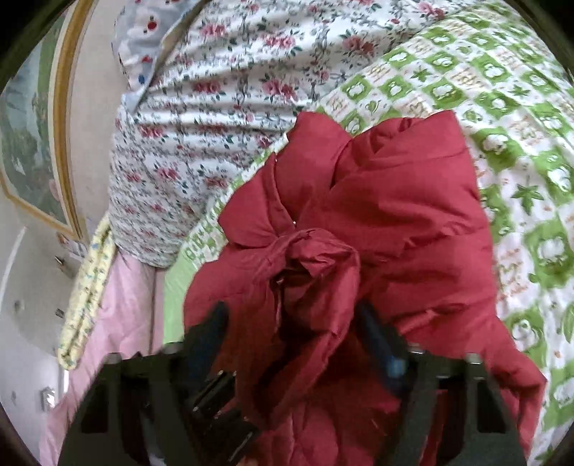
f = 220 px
further back: point (456, 231) or the pink sheet at (118, 322):
the pink sheet at (118, 322)
further back: point (437, 234) or point (180, 133):
point (180, 133)
further back: point (396, 160) or point (125, 274):
point (125, 274)
point (454, 228) depth from viewpoint:
93 millimeters
measured distance point (437, 234) to point (413, 326):
52 millimeters
point (413, 326) depth from viewpoint:
104 millimeters
the pink sheet at (118, 322) to point (456, 231) straight line:
874 millimeters
